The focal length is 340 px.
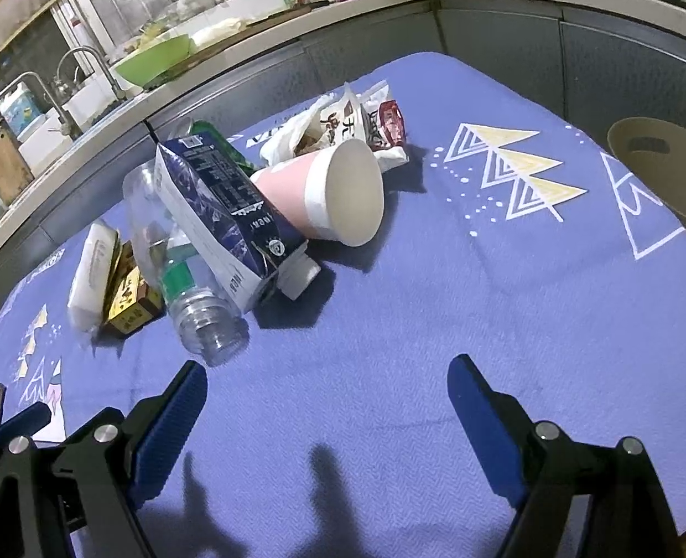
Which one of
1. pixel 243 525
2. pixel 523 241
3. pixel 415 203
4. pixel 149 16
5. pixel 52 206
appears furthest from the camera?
pixel 149 16

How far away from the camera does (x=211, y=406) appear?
0.622ft

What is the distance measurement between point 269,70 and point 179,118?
222 millimetres

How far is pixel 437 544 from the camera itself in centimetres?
11.0

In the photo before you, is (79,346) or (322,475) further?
(79,346)

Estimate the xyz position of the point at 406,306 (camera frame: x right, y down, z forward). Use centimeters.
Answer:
(3.6, 1.6, 19.2)

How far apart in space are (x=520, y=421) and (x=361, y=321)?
0.422ft

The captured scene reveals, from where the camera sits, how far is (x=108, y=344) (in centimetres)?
25.8

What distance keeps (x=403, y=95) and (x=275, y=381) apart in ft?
1.161

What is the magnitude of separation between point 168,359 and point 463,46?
0.895 metres

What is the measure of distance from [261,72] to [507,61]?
54.8 cm

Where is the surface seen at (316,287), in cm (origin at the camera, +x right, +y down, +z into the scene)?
(-1.7, 0.5, 22.3)

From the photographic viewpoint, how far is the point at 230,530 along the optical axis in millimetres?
136

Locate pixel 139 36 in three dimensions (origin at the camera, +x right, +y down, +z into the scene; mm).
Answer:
(-718, -874, 813)

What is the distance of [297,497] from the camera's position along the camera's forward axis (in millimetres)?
142

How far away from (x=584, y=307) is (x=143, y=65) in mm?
1027

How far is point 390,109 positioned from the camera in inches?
9.06

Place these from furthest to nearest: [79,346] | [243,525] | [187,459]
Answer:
1. [79,346]
2. [187,459]
3. [243,525]

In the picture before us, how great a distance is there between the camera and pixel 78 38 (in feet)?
2.223

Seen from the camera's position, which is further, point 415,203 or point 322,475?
point 415,203

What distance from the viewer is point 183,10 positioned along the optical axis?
788 millimetres

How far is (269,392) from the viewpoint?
18.5 cm

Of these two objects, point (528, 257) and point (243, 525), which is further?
point (528, 257)
